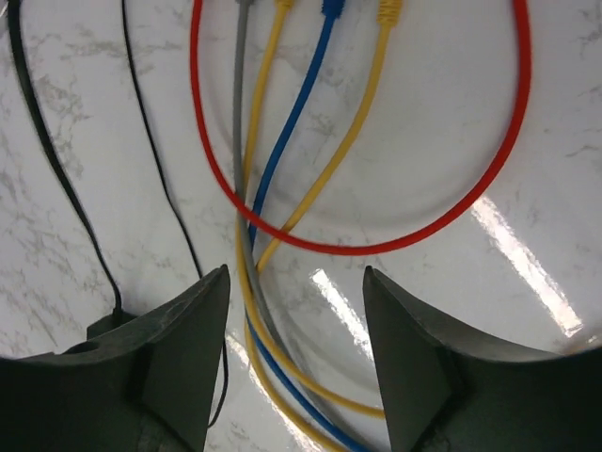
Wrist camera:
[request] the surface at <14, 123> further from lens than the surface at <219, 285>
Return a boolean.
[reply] true
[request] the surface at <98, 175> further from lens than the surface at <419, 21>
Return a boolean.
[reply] true
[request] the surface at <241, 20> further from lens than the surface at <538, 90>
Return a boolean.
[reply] true
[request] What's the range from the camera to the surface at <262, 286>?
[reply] 10.7 inches
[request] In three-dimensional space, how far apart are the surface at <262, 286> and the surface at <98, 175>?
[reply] 6.7 inches
